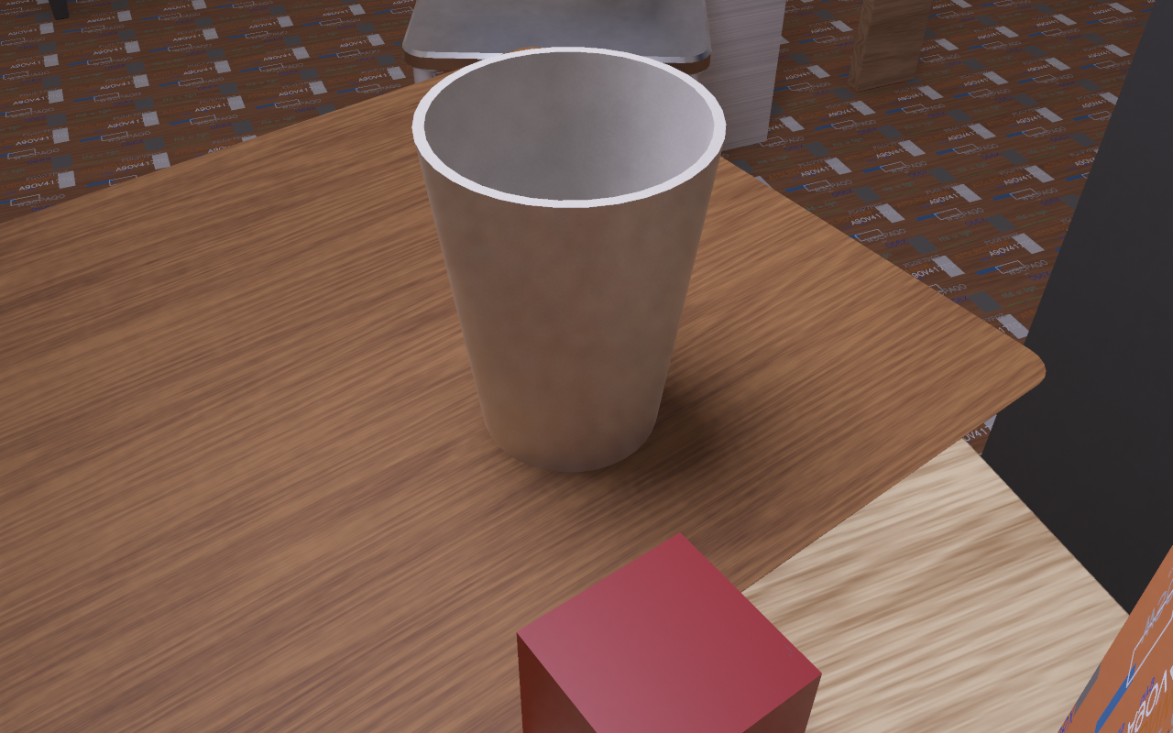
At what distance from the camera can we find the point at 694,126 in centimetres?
29.5

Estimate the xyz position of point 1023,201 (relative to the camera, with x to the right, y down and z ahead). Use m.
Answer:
(0.837, -0.317, 2.051)

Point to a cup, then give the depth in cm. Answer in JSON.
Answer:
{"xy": [569, 268], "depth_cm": 26.4}

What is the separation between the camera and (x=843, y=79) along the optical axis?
2.401 metres

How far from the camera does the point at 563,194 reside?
1.092ft

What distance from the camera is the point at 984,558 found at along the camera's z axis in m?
0.308

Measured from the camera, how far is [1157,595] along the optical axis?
0.131 metres

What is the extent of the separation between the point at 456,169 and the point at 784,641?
6.23 inches

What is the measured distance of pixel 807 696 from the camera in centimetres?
23.0

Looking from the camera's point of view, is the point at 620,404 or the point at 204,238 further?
the point at 204,238

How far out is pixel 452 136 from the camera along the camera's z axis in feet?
0.980

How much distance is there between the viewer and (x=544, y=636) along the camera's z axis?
0.233 metres

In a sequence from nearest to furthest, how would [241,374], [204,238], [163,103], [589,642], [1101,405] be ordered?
[589,642]
[241,374]
[204,238]
[1101,405]
[163,103]

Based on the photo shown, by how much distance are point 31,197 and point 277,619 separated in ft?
6.665

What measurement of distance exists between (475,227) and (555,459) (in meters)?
0.090

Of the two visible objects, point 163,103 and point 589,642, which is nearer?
point 589,642

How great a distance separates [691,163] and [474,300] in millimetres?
72

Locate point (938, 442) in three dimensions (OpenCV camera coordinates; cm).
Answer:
(11.2, 2.4, 34.1)
